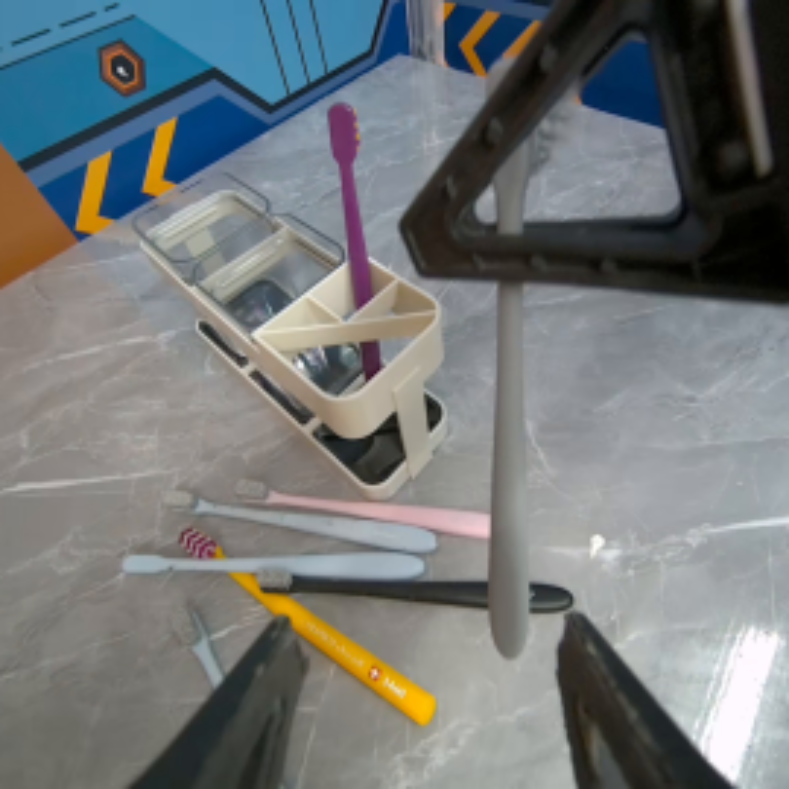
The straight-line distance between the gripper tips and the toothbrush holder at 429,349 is 16 cm.
